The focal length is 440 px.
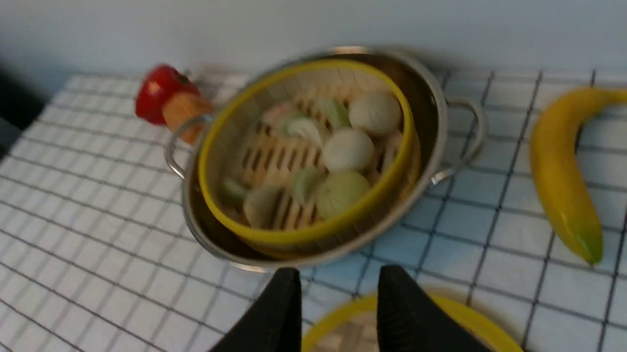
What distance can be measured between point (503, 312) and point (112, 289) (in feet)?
1.403

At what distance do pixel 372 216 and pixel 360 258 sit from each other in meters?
0.068

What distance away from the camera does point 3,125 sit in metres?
0.979

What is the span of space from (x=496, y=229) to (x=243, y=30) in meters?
0.404

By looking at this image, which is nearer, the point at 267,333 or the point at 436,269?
the point at 267,333

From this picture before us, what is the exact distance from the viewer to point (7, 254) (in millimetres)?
651

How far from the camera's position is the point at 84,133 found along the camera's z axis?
2.445 ft

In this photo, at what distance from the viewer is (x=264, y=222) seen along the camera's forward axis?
1.406 ft

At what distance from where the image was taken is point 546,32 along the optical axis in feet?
1.413

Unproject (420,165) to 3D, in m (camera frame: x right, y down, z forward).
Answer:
(0.095, -0.010, 0.392)

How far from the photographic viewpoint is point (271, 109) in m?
0.515

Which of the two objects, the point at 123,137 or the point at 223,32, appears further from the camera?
the point at 123,137

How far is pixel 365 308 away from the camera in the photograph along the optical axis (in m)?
0.382

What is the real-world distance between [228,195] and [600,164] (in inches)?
13.67

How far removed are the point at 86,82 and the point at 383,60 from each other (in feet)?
2.046

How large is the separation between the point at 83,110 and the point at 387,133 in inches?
23.30

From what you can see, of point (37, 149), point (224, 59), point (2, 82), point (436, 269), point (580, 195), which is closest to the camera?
point (580, 195)

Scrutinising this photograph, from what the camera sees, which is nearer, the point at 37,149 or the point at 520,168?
the point at 520,168

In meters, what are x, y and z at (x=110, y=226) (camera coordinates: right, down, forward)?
(-0.267, 0.067, 0.592)

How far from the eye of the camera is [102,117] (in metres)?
0.752

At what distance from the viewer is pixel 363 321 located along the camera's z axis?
37.4cm

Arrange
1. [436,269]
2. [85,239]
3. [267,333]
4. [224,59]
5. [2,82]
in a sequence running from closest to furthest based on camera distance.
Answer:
[267,333]
[436,269]
[85,239]
[224,59]
[2,82]

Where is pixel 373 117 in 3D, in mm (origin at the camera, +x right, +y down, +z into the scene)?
(59, -58, 439)
